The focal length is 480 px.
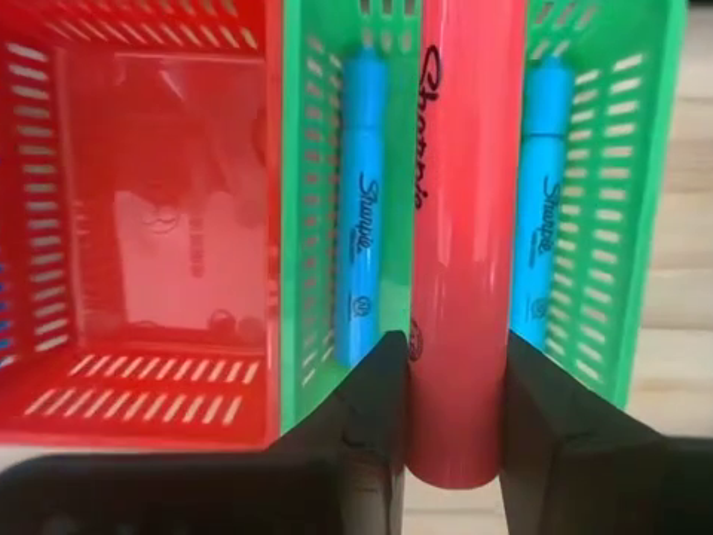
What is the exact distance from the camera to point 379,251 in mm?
189

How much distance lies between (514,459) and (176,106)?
18.2 centimetres

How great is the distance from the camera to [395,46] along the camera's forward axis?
17.4cm

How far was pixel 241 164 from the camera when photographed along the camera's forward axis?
199mm

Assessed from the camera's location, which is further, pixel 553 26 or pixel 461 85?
pixel 553 26

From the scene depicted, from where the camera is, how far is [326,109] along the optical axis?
0.553ft

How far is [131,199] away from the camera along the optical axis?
0.20 m

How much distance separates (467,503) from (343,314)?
0.11m

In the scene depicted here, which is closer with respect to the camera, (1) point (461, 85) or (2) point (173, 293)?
(1) point (461, 85)

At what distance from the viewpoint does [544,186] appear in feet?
0.59

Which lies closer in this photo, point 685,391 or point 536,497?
point 536,497

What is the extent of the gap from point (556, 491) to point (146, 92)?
199 mm

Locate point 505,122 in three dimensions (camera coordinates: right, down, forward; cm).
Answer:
(2.5, -2.4, 7.7)

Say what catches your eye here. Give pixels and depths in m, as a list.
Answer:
- pink marker [467, 177]: 0.078 m
- green bin [652, 177]: 0.137 m

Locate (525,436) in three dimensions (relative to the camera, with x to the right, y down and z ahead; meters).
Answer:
(0.026, 0.025, 0.070)

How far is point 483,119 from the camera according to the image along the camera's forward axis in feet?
0.25

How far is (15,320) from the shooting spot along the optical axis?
189mm

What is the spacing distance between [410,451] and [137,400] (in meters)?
0.13
